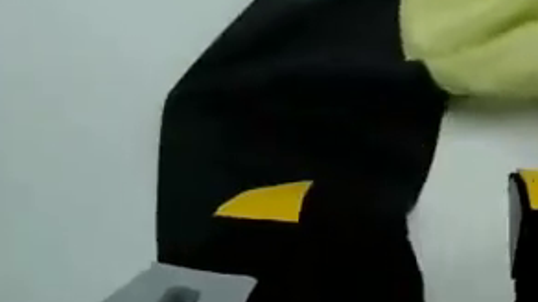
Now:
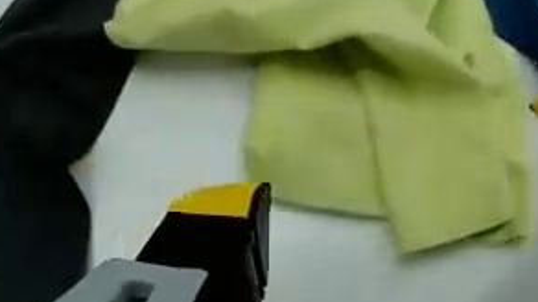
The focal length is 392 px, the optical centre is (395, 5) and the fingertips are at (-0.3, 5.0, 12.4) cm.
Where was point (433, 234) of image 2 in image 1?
out of view
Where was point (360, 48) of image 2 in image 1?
out of view
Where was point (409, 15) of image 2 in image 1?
out of view
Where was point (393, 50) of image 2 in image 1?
out of view
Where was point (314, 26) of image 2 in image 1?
out of view
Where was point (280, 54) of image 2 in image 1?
out of view
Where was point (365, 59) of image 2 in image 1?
out of view
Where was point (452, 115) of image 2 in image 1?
out of view
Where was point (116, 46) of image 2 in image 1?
[443, 91]
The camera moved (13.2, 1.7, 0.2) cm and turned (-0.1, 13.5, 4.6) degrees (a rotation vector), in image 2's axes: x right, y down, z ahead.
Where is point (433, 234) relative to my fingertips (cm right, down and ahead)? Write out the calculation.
Same point in image 1: out of view, so can't triangulate
Estimated depth: about 14.7 cm
Right of the camera: about 1.6 cm
Down from the camera: about 9.8 cm
Offset = (right, down, depth) - fingertips = (1.6, 9.8, 14.7) - (-0.3, 5.0, 12.4) = (1.9, 4.8, 2.3) cm
Between the fingers? no
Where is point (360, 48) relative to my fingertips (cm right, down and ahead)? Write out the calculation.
Same point in image 1: out of view, so can't triangulate
Estimated depth: about 20.1 cm
Right of the camera = (x - centre x) * depth / focal length = (360 - 395) * 20.1 / 392 = -1.8 cm
Down from the camera = (y - centre y) * depth / focal length = (48 - 5) * 20.1 / 392 = 2.2 cm
Offset = (right, down, depth) - fingertips = (-1.8, 2.2, 20.1) - (-0.3, 5.0, 12.4) = (-1.5, -2.8, 7.7) cm
Between the fingers? no
